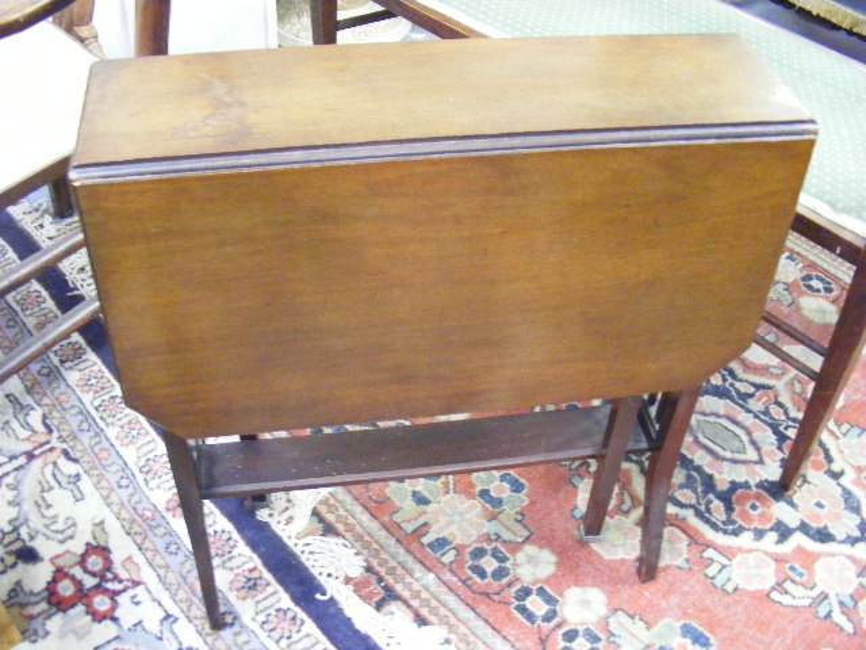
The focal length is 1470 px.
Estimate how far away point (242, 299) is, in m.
1.31
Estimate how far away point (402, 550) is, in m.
1.74
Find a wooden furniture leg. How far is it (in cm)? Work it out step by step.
Location: (663, 482)
Opposite edges: (640, 580), (684, 392)
Size in the image = √((684 - 640)² + (580 - 392)²) = 193 px
Physical size ≈ 21.9 cm
Depth = focal length × physical size / size in the image = 1470 × 21.9 / 193 = 166.8 cm
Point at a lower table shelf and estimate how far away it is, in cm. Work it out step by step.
Location: (403, 452)
Opposite edges: (200, 473), (651, 436)
Size in the image = √((651 - 200)² + (473 - 436)²) = 453 px
Physical size ≈ 49.3 cm
Depth = focal length × physical size / size in the image = 1470 × 49.3 / 453 = 160.0 cm
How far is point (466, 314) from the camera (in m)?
1.36
